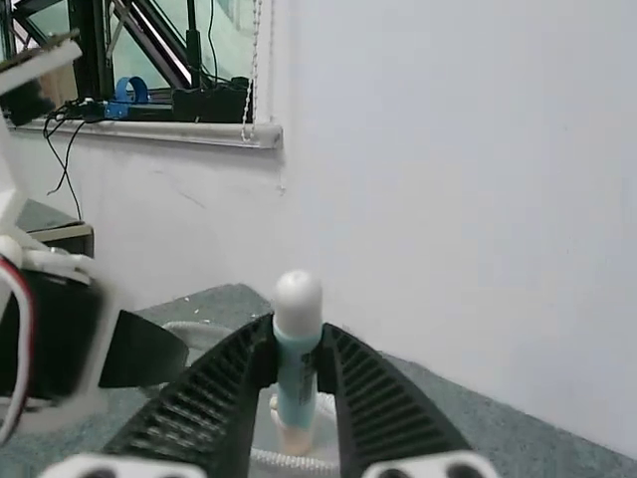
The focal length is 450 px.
**Along the viewing direction, how far away is pixel column 302, row 83?**
~0.562 meters

**Which is more close to camera, pixel column 514, row 277 or pixel column 257, row 146?**
pixel column 514, row 277

**the depth at pixel column 498, row 285?**
~0.462 meters

**Depth of pixel column 356, row 177 from the viewer?**
~0.540 meters

**What depth does the camera see pixel column 222, row 102 at?**
~0.714 meters

**I want to know how far pixel column 485, row 104 is from the camera.**
~0.421 meters

**Pixel column 257, row 146 is how far from pixel column 485, row 104?**
~0.322 meters

